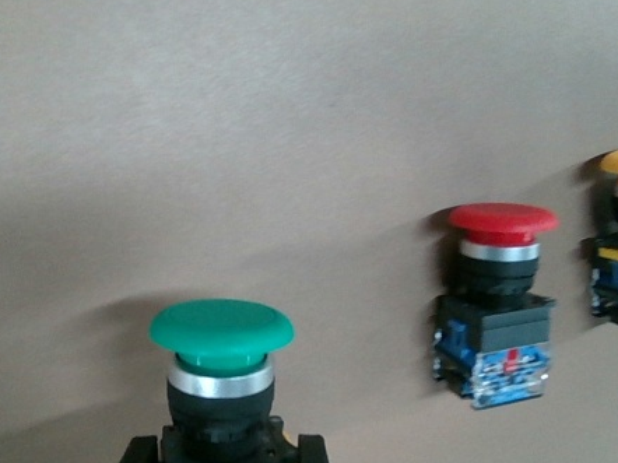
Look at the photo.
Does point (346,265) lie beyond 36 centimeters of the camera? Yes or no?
no
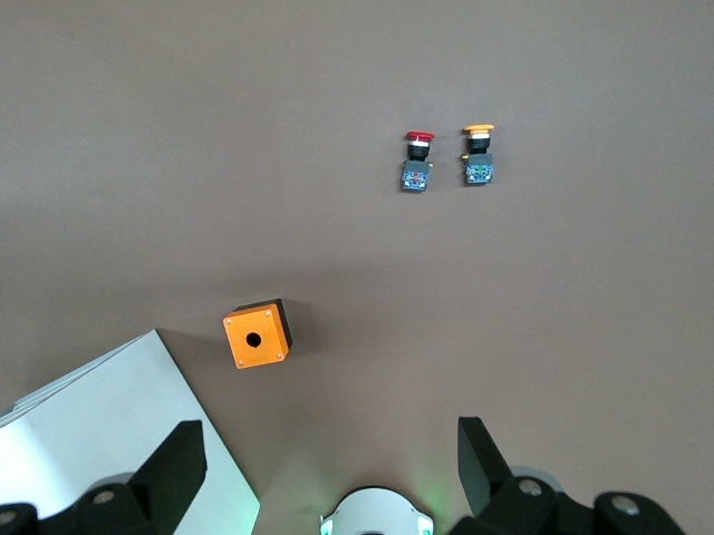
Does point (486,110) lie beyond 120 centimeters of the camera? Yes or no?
no
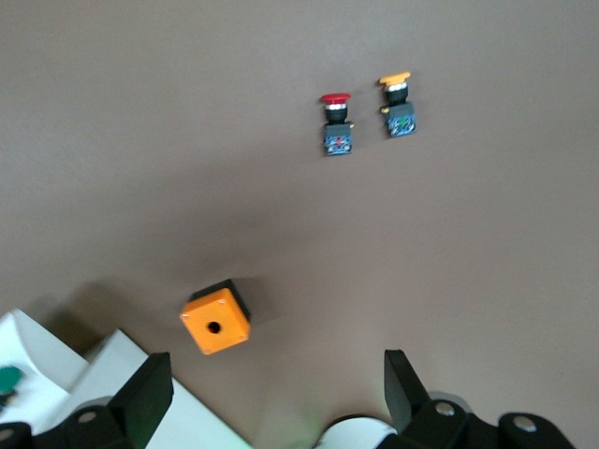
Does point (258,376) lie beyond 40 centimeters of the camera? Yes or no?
yes
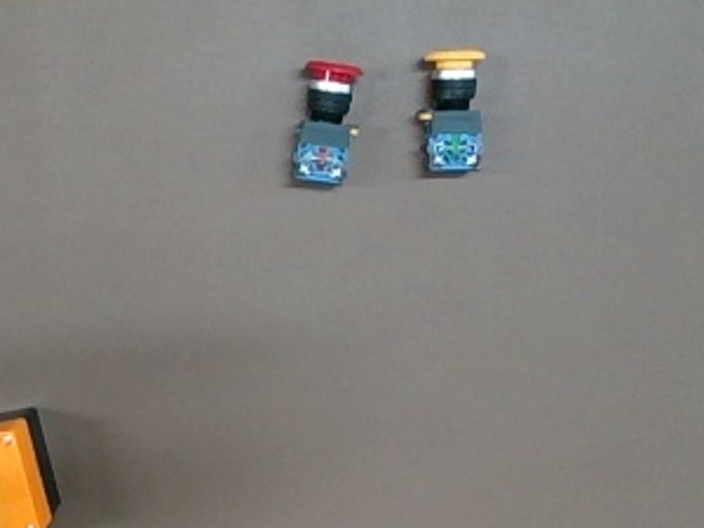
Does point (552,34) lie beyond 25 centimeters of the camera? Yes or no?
yes
